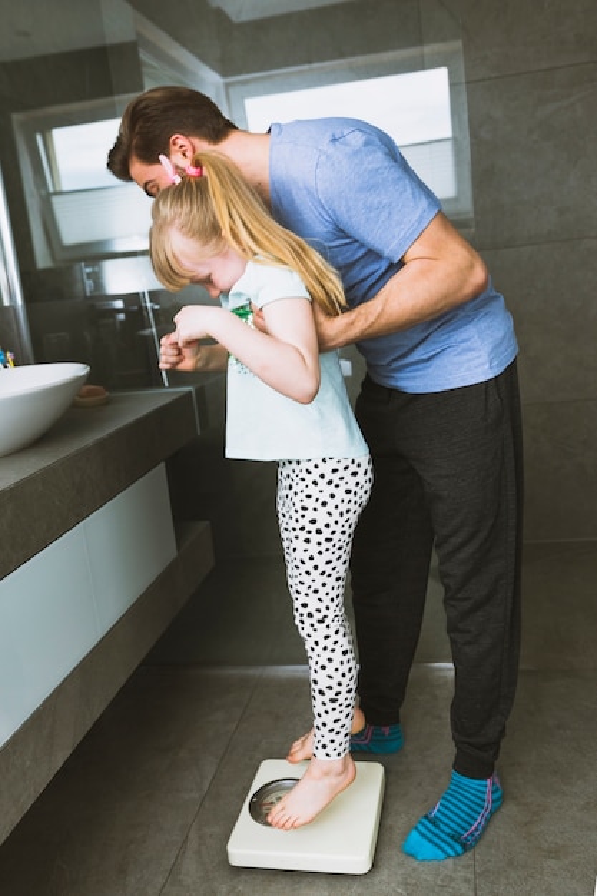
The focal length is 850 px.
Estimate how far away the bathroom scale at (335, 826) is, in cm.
151.5
